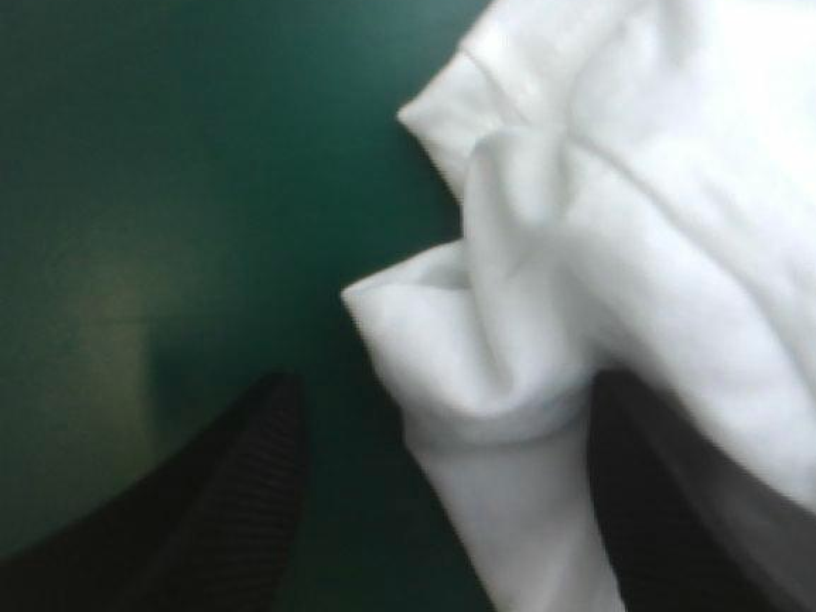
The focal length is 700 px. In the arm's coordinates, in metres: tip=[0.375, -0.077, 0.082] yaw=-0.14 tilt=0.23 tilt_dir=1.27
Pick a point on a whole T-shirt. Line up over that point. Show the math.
Whole T-shirt: pixel (661, 130)
Going straight down, the gripper lands at: (456, 421)
Error right in the image ~ 0.035 m
Error up in the image ~ 0.048 m
Image right, in the arm's axes = (cos(yaw), sin(yaw)) = (cos(-0.14), sin(-0.14)) = (0.990, -0.140)
Image up, in the arm's axes = (-sin(yaw), cos(yaw)) = (0.140, 0.990)
Move = error right * image right + error up * image up = 0.035 * (0.990, -0.140) + 0.048 * (0.140, 0.990) = (0.041, 0.043) m
Target = tip + move = (0.375, -0.077) + (0.041, 0.043) = (0.416, -0.034) m
Length of the move = sqrt(0.041**2 + 0.043**2) = 0.059 m
Already lined up (within 0.02 m)? 0.059 >= 0.02, so no
